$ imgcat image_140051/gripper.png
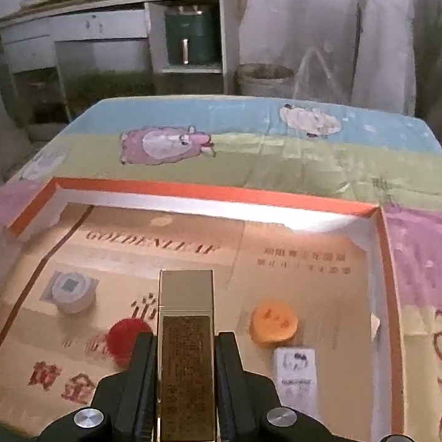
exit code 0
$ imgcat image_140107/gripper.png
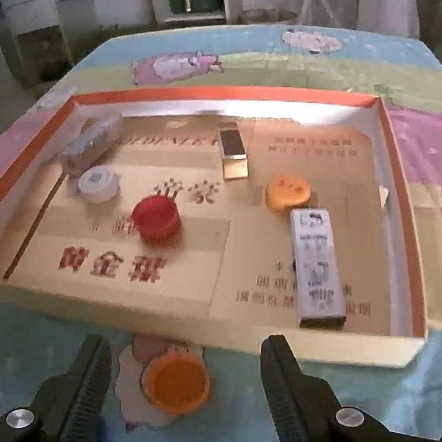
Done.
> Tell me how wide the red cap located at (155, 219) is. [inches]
1.2 inches
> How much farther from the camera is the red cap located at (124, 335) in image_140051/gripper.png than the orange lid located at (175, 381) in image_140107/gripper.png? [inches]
2.0 inches
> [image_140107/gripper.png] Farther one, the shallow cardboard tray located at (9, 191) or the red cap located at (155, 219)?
the shallow cardboard tray
